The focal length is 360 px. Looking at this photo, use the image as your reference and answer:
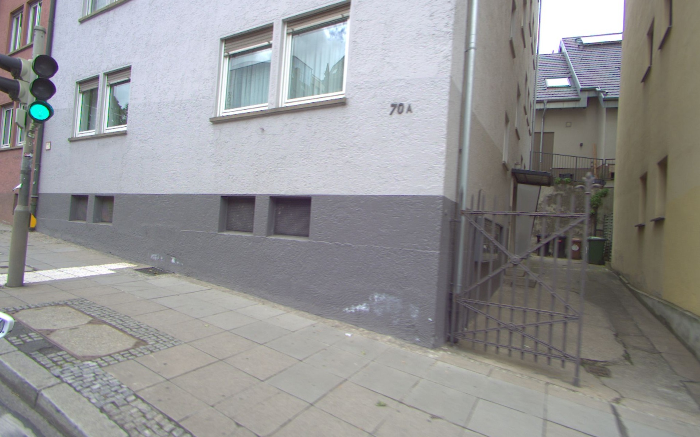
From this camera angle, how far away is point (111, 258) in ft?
24.0

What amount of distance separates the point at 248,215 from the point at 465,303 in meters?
3.48

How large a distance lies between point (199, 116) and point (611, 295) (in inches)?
393

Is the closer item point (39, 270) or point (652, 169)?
point (39, 270)

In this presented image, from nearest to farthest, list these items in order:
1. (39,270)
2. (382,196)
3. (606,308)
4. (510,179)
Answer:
(382,196) < (39,270) < (606,308) < (510,179)

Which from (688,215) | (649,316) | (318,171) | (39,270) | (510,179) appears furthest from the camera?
(510,179)

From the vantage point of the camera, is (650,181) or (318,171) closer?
(318,171)

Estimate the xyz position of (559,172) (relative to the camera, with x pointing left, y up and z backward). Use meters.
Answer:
(-11.02, 2.85, -19.10)

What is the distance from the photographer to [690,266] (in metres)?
5.38

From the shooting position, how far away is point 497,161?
7.25 meters

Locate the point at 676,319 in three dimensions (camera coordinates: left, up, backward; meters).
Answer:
(-5.15, -1.40, -5.71)

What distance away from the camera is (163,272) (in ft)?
21.2

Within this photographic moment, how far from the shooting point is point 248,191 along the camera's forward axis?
18.2 ft

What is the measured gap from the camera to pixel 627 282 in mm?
9903

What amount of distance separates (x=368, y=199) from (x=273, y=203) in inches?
64.0

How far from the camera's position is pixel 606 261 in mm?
14545

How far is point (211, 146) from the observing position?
6037mm

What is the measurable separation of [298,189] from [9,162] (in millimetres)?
10415

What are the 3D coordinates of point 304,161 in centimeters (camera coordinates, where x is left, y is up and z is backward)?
(66, 90, -504)

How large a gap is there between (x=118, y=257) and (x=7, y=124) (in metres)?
7.80

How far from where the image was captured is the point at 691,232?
5.47 m

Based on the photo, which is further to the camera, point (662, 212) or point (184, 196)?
point (662, 212)

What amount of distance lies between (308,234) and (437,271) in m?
1.92
